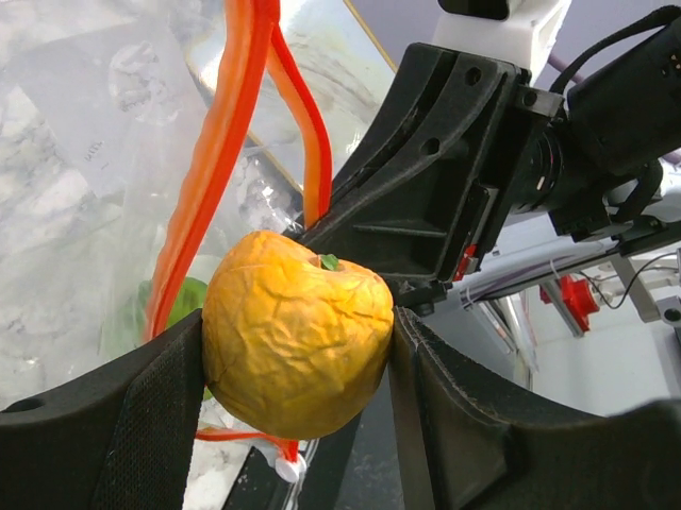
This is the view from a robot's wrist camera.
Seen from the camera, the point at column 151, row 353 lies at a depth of 100mm.
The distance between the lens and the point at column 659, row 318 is 844mm.
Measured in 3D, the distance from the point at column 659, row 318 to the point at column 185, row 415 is 958mm.
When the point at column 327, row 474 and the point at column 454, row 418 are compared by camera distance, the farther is the point at column 327, row 474.
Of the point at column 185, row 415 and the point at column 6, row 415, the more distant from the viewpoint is the point at column 185, row 415.
